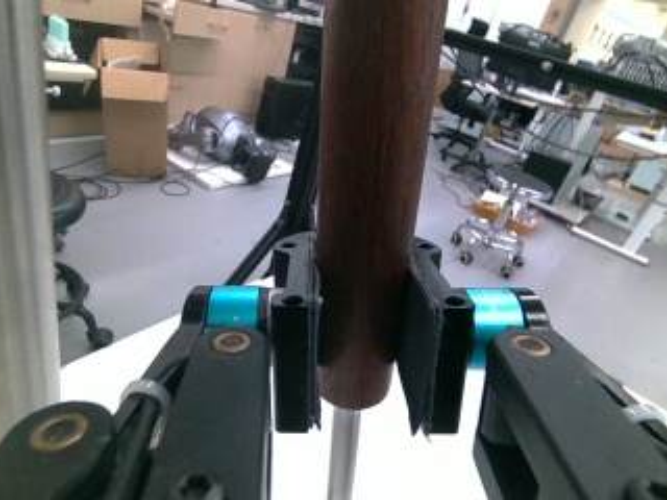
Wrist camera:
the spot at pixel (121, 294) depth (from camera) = 145.4 centimeters
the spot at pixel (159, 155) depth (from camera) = 217.3 centimeters
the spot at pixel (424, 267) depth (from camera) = 9.4 centimeters
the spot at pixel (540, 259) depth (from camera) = 259.5 centimeters
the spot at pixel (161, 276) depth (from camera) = 159.9 centimeters
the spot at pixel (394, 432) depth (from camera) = 45.7 centimeters
